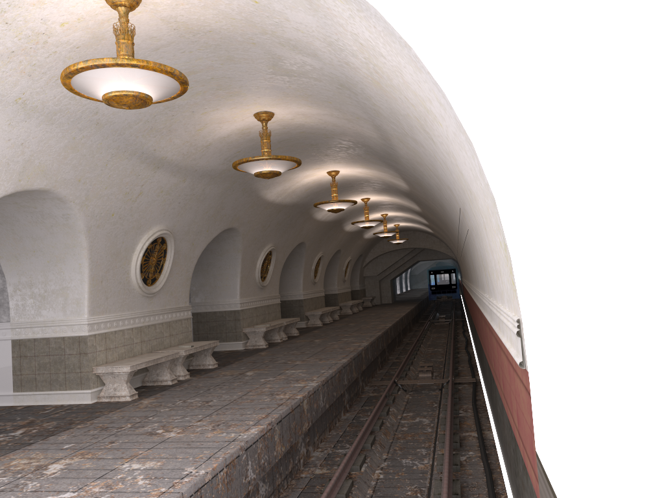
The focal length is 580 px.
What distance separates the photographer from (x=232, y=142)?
30.7ft

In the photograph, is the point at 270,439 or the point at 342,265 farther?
the point at 342,265

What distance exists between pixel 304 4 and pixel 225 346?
11121 mm

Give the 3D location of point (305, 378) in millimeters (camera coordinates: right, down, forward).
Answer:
(-428, 2055, 9137)

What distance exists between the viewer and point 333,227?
67.8 feet

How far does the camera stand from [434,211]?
14299mm

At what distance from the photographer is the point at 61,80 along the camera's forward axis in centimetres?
458

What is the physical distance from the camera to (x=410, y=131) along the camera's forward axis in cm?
605

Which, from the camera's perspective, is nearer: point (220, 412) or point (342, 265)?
point (220, 412)

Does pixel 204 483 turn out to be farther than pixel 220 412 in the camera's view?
No

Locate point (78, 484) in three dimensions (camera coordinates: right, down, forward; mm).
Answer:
(-2067, 1914, 4683)

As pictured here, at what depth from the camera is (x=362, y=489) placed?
711 centimetres

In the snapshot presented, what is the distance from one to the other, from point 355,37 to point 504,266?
6.63 feet

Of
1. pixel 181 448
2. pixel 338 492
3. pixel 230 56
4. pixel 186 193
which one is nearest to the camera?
pixel 181 448

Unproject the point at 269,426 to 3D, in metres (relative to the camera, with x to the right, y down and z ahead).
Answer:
(-0.69, 1.95, 6.31)

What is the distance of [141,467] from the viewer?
5019mm

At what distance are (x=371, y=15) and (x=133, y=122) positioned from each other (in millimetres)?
4761

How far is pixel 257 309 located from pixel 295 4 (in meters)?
11.7

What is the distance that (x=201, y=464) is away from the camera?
497 cm

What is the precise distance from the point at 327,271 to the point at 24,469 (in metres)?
20.9

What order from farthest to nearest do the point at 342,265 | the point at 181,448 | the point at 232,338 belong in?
1. the point at 342,265
2. the point at 232,338
3. the point at 181,448

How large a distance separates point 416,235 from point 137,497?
28282mm

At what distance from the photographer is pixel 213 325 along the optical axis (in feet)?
47.0
